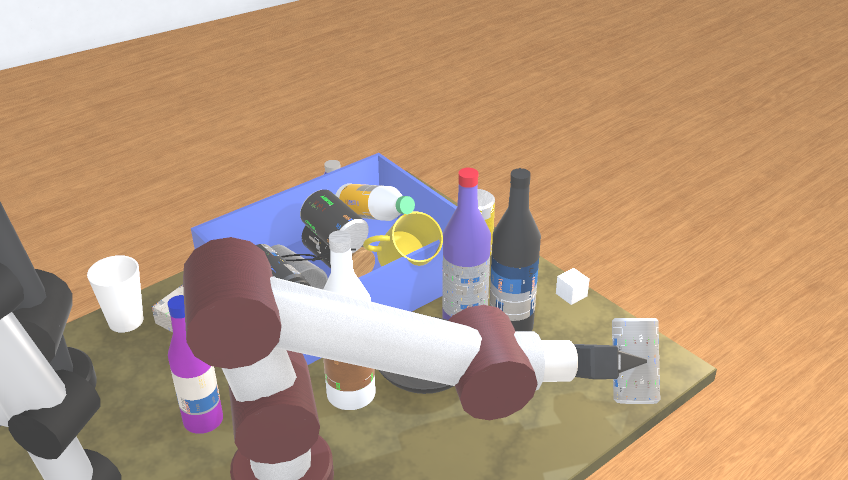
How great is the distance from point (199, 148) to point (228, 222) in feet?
6.422

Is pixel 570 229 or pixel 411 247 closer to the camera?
pixel 411 247

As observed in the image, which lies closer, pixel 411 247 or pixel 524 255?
pixel 524 255

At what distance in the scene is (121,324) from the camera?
157.9cm

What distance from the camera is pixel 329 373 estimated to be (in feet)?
4.645

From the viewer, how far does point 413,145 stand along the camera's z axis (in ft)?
11.613

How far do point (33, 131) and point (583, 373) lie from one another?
2970 mm

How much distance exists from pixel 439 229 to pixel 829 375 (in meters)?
1.488

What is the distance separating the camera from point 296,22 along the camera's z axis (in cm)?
445.7

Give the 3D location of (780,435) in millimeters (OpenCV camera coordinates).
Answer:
(898, 493, 2381)

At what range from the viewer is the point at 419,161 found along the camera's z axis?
3448 mm

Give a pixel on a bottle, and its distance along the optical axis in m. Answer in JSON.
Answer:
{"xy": [192, 378], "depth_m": 1.343}

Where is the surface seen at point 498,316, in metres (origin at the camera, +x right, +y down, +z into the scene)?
(0.104, 0.107, 1.322)

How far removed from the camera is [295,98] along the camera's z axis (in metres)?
3.846

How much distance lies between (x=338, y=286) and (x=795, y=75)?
323.4cm

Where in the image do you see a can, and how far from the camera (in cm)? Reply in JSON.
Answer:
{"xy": [641, 346], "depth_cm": 134.1}

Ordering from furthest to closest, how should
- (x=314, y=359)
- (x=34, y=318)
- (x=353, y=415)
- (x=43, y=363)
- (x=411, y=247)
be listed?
(x=411, y=247)
(x=314, y=359)
(x=353, y=415)
(x=34, y=318)
(x=43, y=363)

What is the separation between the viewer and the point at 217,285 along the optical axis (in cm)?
107.9

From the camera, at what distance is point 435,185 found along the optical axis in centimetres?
331.8
